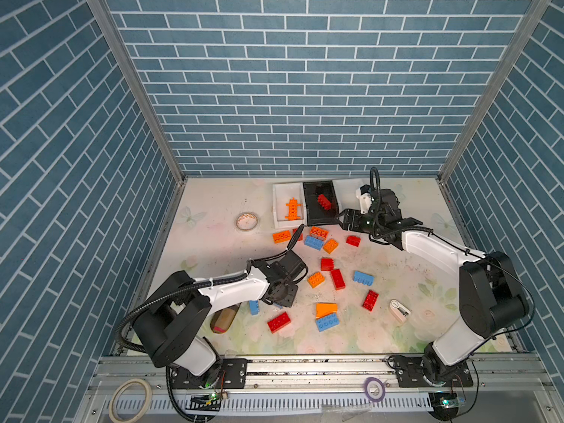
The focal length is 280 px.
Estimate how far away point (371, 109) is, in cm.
101.5
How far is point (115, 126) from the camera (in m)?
0.844
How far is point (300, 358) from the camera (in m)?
0.783
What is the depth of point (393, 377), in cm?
75.8
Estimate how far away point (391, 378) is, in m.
0.751
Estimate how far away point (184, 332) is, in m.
0.434
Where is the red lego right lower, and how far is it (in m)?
(369, 302), 0.866 m
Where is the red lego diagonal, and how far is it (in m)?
(323, 202), 1.117 m
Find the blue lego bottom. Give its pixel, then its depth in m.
(325, 322), 0.828 m
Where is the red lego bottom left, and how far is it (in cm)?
(276, 323), 83.4 cm
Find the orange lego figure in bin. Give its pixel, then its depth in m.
(293, 204), 1.117 m
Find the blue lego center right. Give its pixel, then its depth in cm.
(362, 278), 91.0 cm
